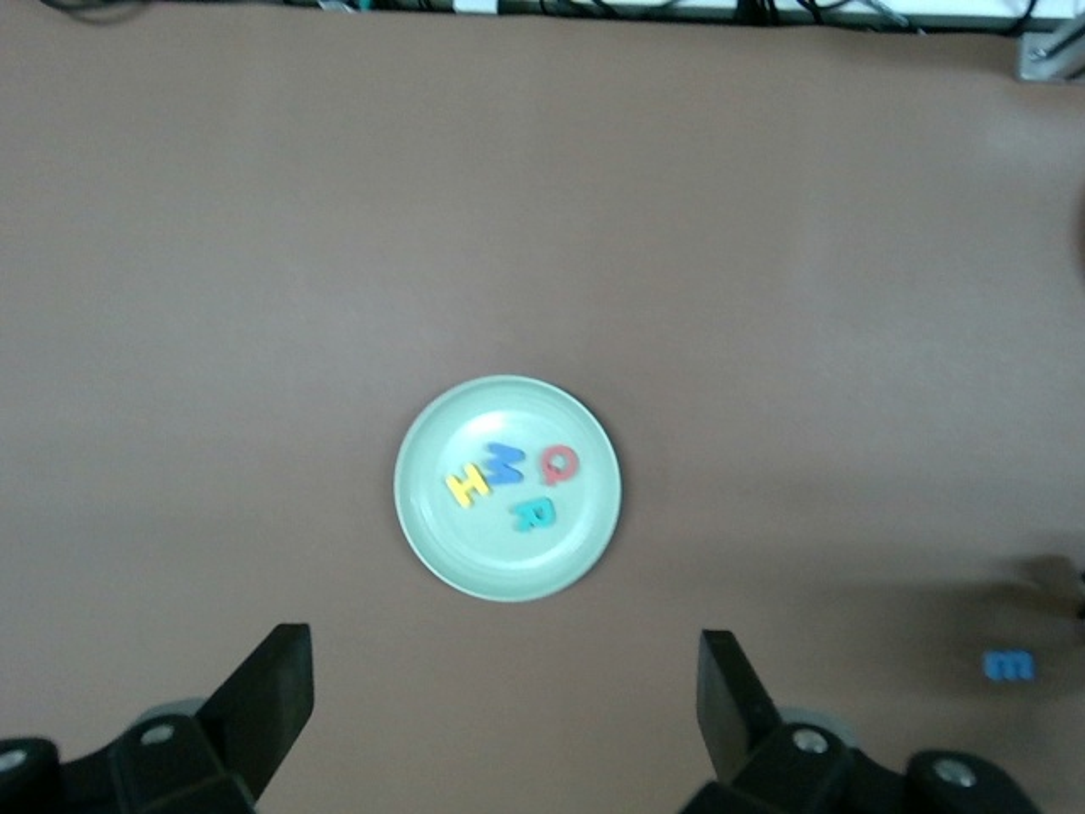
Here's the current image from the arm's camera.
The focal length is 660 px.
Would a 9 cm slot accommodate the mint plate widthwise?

No

